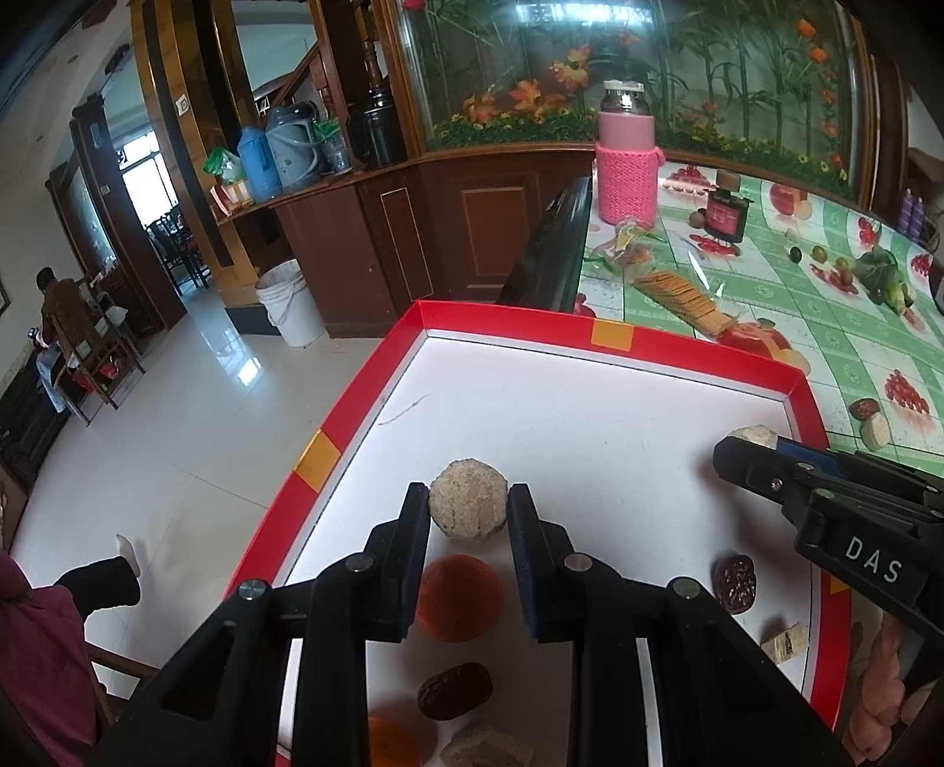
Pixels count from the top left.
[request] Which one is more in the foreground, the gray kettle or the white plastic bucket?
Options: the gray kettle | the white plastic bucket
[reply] the gray kettle
